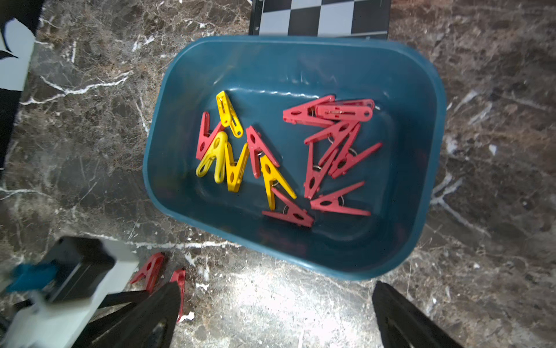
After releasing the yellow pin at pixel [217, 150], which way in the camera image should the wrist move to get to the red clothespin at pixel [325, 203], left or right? right
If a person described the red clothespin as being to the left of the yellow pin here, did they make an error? yes
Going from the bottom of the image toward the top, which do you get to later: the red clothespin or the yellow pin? the yellow pin
